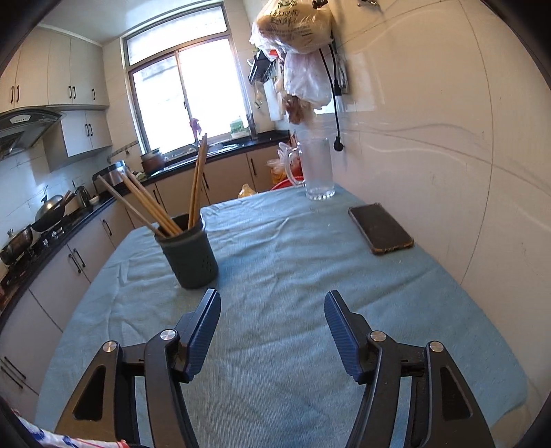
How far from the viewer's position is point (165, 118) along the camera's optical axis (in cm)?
170.3

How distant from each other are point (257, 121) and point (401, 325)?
198.5cm

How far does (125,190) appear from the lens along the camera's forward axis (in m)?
1.400

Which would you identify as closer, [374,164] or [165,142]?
[374,164]

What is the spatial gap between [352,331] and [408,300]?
0.198 m

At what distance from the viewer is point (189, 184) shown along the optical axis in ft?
4.827

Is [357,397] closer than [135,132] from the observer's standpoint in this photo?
Yes

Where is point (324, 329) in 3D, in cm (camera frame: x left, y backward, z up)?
(-5.9, -21.8, -10.2)

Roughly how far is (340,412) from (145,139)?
7.951ft

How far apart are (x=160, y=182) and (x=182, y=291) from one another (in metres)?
1.401

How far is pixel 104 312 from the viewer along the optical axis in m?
0.291

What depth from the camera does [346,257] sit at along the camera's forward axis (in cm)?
31.7

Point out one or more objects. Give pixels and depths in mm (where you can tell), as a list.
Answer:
- phone [380,229]: 347 mm
- wooden chopsticks [162,206]
- glass mug [316,172]
- dark utensil cup [187,253]: 288 mm
- blue cloth [275,344]: 214 mm

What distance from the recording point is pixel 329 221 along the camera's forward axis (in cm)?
42.4

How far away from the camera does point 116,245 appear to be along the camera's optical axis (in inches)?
48.78

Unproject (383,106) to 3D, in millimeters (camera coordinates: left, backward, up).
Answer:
(-280, -400, 331)

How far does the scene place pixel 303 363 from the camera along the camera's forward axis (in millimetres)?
187

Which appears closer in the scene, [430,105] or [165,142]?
[430,105]
